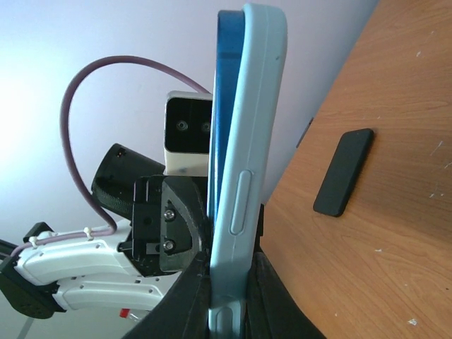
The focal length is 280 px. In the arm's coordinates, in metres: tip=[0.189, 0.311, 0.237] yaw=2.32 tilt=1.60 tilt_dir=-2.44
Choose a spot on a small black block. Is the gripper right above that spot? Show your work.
Small black block: at (344, 172)
Going straight down, the gripper lands: right of the image
Error right in the image: about -0.004 m
Error up in the image: about 0.315 m
Image right, in the arm's axes = (cos(yaw), sin(yaw)) = (cos(2.32), sin(2.32)) = (-0.681, 0.732)
Image up, in the arm's axes = (-sin(yaw), cos(yaw)) = (-0.732, -0.681)
Move = error right * image right + error up * image up = -0.004 * (-0.681, 0.732) + 0.315 * (-0.732, -0.681) = (-0.228, -0.217) m
Goal = tip + move = (0.189, 0.311) + (-0.228, -0.217) = (-0.039, 0.094) m
Distance to move = sqrt((-0.228)^2 + (-0.217)^2) = 0.315 m
Lined up (within 0.02 m)? 0.315 >= 0.02, so no
